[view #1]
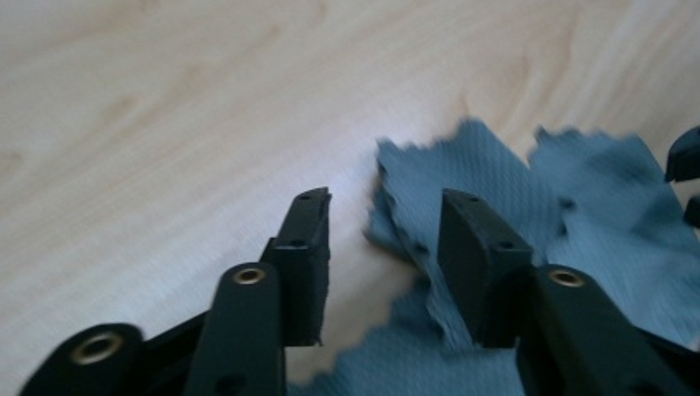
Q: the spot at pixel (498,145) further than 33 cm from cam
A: Nope.
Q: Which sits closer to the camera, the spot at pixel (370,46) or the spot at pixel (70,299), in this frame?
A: The spot at pixel (70,299) is closer to the camera.
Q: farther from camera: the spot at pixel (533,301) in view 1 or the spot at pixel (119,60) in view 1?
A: The spot at pixel (119,60) in view 1, it's more distant.
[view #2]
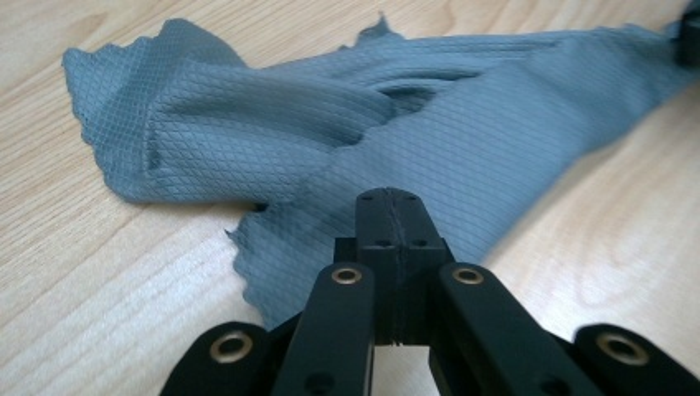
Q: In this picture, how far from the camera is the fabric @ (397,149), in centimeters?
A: Approximately 11.6 cm.
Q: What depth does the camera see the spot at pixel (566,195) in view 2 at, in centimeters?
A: 13.8 cm.
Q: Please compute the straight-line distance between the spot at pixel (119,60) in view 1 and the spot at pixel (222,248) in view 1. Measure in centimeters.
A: 11.9 cm
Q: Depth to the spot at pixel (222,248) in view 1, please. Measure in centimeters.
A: I'd say 14.1 cm.
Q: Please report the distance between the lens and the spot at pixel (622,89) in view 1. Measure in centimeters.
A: About 19.4 cm from the camera.
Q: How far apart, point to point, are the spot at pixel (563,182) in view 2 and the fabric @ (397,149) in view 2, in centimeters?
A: The distance is about 7.3 cm.
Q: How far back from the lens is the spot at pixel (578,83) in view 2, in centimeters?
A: That's 14.3 cm.
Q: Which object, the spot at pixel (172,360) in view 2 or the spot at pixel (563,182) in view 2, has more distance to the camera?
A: The spot at pixel (563,182) in view 2, by depth.
